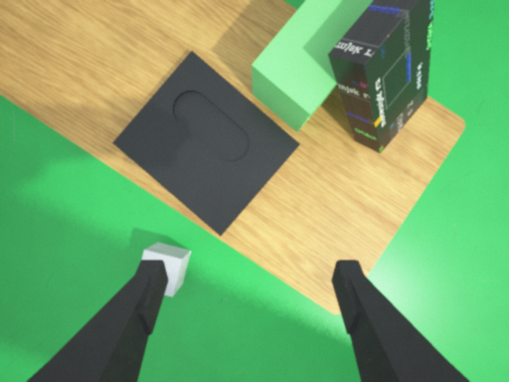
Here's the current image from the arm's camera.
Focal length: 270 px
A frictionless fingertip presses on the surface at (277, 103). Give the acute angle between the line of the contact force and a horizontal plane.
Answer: ~0°
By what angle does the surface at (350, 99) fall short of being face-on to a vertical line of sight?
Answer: ~90°
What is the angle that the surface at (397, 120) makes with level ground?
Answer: ~53°
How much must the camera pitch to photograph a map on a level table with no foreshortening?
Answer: ~0°
